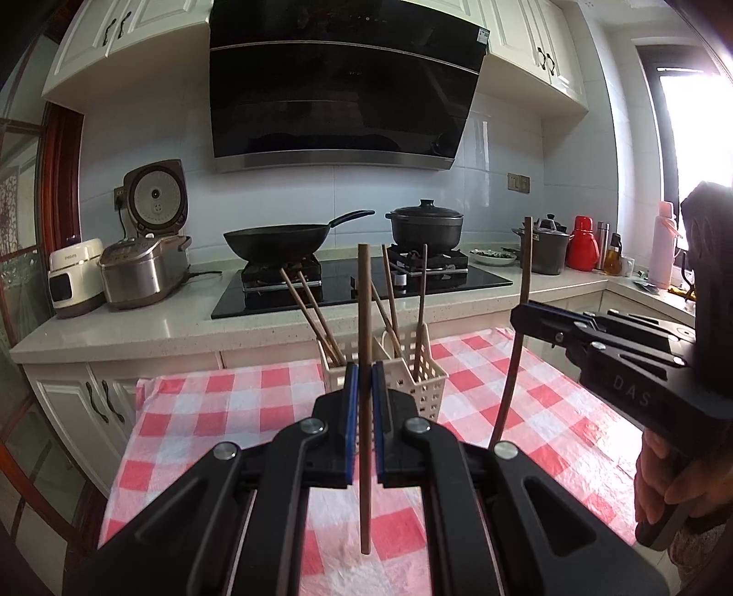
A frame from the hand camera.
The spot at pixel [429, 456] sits seven centimetres from the camera.
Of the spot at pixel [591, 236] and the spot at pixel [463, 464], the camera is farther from the spot at pixel [591, 236].
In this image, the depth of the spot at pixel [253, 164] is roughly eighty-four centimetres.
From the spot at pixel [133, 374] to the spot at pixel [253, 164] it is seventy-five centimetres.
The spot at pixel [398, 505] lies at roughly twenty-six centimetres from the camera.
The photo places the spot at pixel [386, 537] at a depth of twenty-two centimetres.
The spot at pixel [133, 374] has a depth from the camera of forty-six centimetres.
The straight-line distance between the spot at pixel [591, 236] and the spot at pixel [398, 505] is one hundred twenty-five centimetres.
